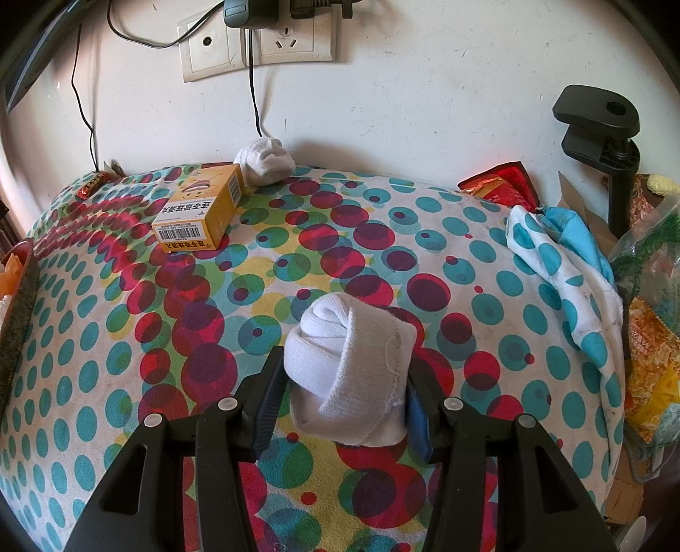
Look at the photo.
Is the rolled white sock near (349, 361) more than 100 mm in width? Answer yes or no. no
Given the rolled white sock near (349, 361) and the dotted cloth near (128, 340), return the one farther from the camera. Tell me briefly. Probably the dotted cloth.
